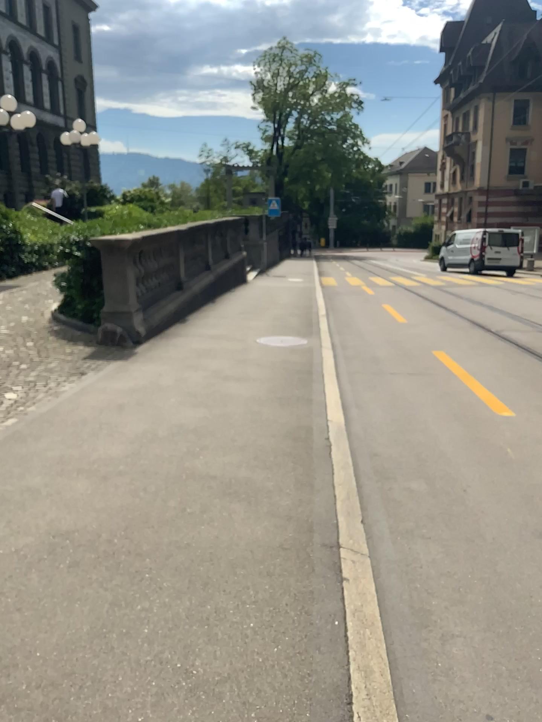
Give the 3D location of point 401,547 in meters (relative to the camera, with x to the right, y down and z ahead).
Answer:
(0.64, 0.95, 2.94)

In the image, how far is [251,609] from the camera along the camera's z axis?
7.54 ft

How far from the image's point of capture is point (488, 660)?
7.10ft

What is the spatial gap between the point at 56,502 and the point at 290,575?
1382 mm

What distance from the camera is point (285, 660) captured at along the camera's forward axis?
2.04 meters

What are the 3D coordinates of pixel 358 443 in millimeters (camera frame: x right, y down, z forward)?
(627, 635, 4254)

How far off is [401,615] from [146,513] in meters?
1.34

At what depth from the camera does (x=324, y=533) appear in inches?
116

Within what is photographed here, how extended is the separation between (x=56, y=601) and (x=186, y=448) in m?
1.69

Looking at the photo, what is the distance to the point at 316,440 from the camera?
13.9ft

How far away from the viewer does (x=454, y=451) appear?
413 cm

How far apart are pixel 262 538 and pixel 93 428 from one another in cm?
200

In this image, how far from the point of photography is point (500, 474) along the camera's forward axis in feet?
12.5

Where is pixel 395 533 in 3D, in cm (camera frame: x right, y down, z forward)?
(64, 92, 309)

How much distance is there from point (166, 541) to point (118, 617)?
1.90ft

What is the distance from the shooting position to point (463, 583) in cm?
263

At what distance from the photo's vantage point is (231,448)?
3986 mm

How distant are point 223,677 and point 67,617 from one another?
2.17ft
